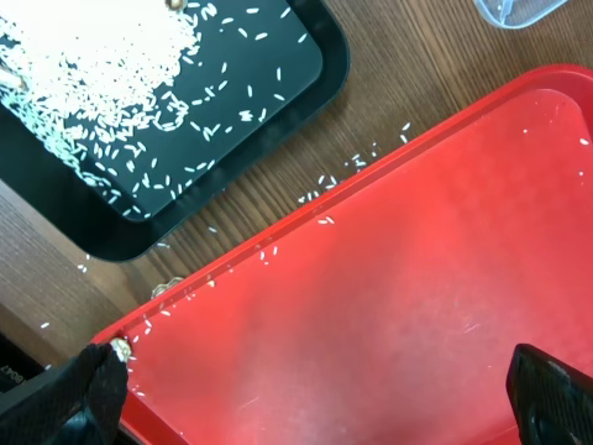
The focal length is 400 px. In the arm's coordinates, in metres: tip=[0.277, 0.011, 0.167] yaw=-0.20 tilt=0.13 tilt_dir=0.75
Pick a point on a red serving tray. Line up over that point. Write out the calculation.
Red serving tray: pixel (334, 341)
Going straight down, the gripper lands at: (294, 181)
Offset right in the image ~ 0.029 m
Offset up in the image ~ -0.126 m
Image right, in the arm's axes = (cos(yaw), sin(yaw)) = (cos(-0.20), sin(-0.20)) = (0.980, -0.199)
Image up, in the arm's axes = (-sin(yaw), cos(yaw)) = (0.199, 0.980)
Move = offset right * image right + offset up * image up = 0.029 * (0.980, -0.199) + (-0.126) * (0.199, 0.980) = (0.003, -0.129) m
Target = tip + move = (0.277, 0.011) + (0.003, -0.129) = (0.280, -0.118) m
Length of the move = sqrt(0.003**2 + (-0.129)**2) = 0.129 m
Lined up already (within 0.02 m)? 0.129 >= 0.02, so no
